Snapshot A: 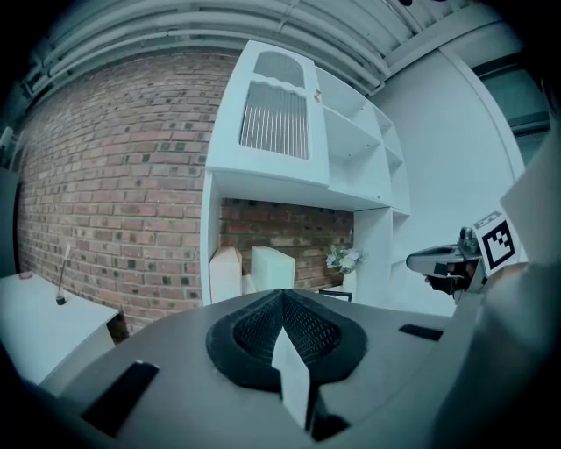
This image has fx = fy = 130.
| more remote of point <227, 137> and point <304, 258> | point <304, 258> |
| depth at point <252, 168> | 262 mm |
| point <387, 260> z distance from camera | 506 mm |
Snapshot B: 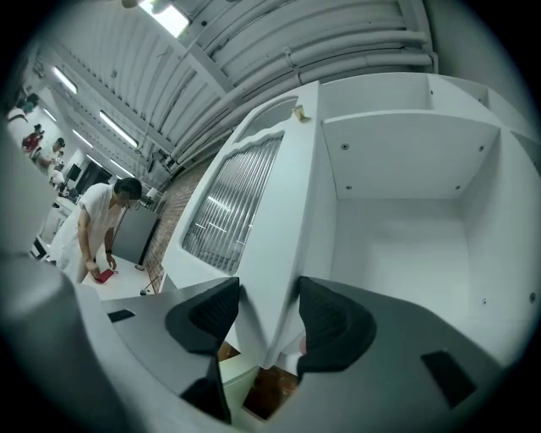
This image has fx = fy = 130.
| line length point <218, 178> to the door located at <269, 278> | 245 mm |
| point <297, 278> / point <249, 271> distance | 47 mm |
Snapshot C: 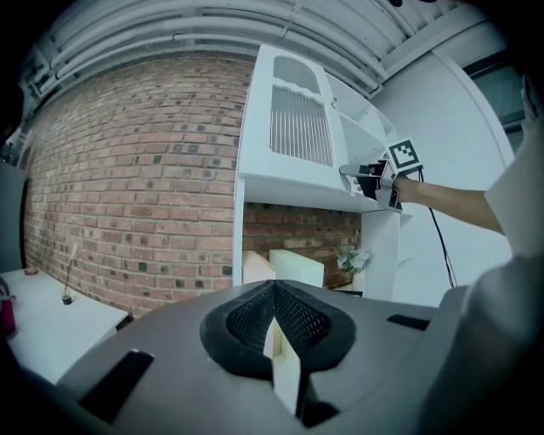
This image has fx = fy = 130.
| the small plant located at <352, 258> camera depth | 562 mm |
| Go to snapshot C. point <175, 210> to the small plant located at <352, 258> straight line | 823 mm |
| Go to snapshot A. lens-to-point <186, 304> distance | 451 mm |
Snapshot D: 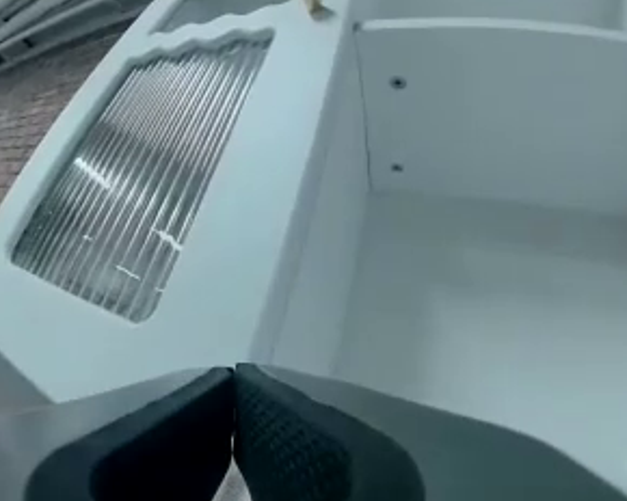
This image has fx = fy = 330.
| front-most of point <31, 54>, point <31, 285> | point <31, 285> |
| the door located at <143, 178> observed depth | 207 mm |
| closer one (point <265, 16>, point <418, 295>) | point <265, 16> |
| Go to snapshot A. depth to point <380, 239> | 544 mm |
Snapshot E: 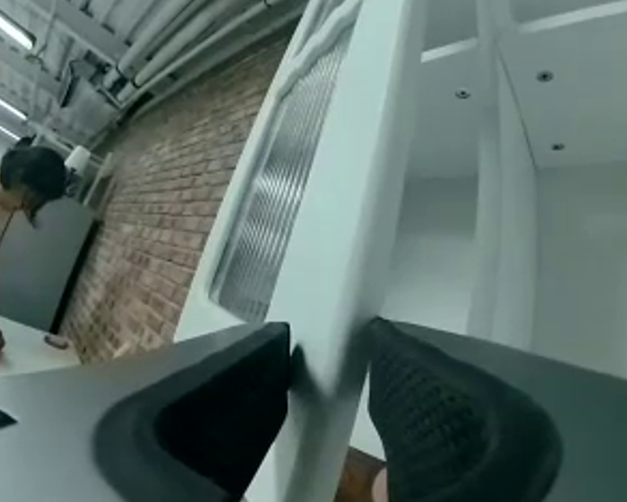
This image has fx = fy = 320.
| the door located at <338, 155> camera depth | 133 mm |
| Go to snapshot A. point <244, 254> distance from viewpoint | 556 mm |
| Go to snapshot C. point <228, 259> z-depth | 507 mm |
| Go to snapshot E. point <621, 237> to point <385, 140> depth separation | 180 mm |
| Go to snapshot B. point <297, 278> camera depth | 110 mm |
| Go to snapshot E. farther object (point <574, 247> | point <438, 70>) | point <574, 247> |
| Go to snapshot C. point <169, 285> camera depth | 414 mm |
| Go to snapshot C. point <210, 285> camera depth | 473 mm |
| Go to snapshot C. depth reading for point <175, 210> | 448 mm |
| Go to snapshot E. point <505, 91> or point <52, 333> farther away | point <52, 333> |
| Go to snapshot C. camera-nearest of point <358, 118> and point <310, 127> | point <310, 127> |
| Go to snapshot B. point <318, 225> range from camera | 132 mm |
